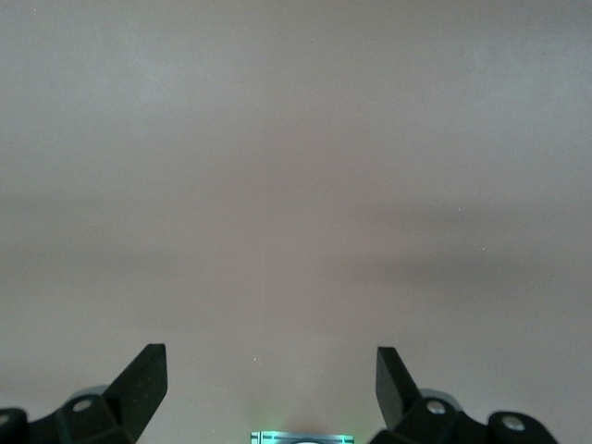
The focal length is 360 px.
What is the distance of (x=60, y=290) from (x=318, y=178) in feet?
1.558

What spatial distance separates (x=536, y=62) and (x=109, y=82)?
1.994 ft

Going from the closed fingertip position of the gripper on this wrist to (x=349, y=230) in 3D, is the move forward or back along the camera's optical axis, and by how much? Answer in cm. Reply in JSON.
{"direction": "forward", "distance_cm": 39.8}

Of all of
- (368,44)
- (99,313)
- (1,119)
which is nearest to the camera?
(368,44)

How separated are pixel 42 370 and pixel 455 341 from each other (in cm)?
73.4

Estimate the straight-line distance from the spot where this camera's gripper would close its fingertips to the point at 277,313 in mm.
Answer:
447

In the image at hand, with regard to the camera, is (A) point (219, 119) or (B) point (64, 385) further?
(B) point (64, 385)

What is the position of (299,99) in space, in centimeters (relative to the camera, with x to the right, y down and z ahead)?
(0.1, -17.9, 51.5)

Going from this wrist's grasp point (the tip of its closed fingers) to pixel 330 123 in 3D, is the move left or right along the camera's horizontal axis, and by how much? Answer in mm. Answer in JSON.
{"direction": "right", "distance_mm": 58}

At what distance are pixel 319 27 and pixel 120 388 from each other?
1.656 feet

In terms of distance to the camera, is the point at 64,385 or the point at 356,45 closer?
the point at 356,45

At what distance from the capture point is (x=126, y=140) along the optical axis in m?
0.537

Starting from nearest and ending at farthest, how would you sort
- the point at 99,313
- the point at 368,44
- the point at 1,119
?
1. the point at 368,44
2. the point at 1,119
3. the point at 99,313

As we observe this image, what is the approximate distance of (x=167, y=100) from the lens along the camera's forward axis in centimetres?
52.1

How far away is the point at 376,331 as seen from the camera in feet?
1.975

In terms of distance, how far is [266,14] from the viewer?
489mm

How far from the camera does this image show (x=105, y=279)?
0.595 m

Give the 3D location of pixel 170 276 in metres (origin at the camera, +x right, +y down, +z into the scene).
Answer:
(-0.211, 0.087, 0.590)

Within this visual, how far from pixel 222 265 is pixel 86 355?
1.012 feet

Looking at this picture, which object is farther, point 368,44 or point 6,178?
point 6,178

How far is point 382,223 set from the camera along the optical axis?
0.557m

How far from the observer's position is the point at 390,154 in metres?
0.532

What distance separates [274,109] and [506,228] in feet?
1.312

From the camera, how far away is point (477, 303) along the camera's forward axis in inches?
22.97

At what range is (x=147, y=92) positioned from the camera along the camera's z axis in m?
0.519

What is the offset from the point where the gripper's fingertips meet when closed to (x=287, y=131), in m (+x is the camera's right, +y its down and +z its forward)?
(-0.006, -0.195, 0.363)

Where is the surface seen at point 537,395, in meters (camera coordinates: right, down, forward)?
(0.416, 0.299, 0.616)
